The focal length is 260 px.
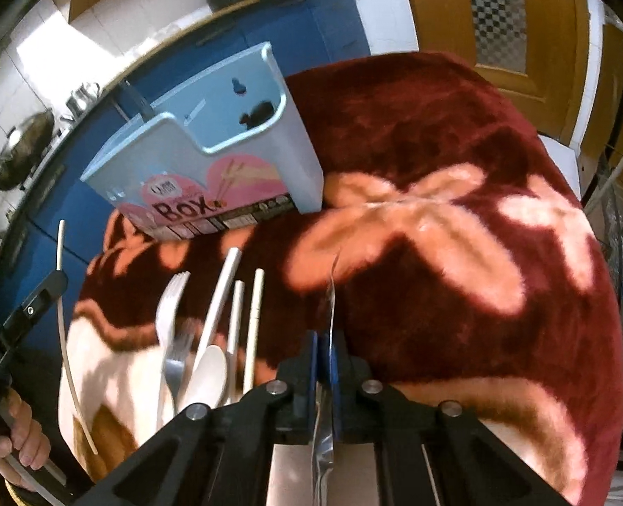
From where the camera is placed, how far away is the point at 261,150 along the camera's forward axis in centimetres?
14.2

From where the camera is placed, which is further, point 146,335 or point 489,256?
point 146,335

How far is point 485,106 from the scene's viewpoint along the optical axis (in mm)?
175

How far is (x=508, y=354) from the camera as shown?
0.091 m

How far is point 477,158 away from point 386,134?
0.080 metres

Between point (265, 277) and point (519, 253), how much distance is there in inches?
6.14

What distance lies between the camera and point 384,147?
0.649 feet

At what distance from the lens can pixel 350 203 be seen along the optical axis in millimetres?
195

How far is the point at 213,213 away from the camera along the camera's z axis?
0.617 ft

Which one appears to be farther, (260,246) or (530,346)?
(260,246)

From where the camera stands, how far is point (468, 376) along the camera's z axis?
0.094 m

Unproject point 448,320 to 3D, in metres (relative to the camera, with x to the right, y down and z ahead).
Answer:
(0.067, 0.032, 0.112)

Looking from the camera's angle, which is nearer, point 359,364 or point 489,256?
point 359,364

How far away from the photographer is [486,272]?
115 millimetres

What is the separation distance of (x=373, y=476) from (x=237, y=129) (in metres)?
0.243

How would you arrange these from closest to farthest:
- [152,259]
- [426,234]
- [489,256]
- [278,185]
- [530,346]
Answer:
[530,346] < [489,256] < [426,234] < [278,185] < [152,259]

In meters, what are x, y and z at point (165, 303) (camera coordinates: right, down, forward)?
(-0.111, 0.036, 0.173)

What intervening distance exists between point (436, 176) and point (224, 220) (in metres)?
0.169

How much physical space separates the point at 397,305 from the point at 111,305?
28.3 cm

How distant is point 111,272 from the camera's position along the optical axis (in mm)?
249

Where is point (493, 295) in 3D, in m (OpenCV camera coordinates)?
(0.093, 0.020, 0.108)

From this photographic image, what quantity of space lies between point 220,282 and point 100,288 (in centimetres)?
22.5

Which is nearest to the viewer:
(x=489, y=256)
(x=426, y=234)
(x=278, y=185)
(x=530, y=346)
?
(x=530, y=346)
